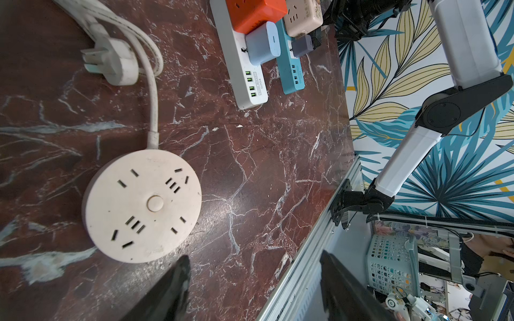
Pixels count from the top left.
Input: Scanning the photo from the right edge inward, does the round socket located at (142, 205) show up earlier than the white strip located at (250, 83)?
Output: no
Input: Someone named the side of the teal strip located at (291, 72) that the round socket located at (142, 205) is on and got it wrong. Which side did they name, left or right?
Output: right
